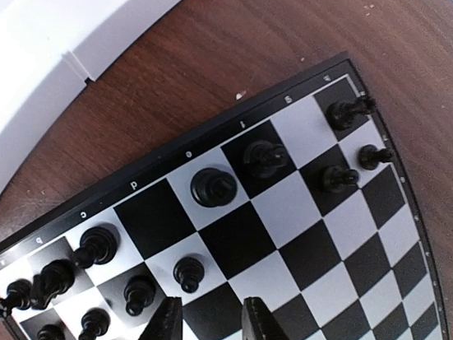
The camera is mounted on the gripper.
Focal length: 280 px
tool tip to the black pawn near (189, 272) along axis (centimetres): 3.4
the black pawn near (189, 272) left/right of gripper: left
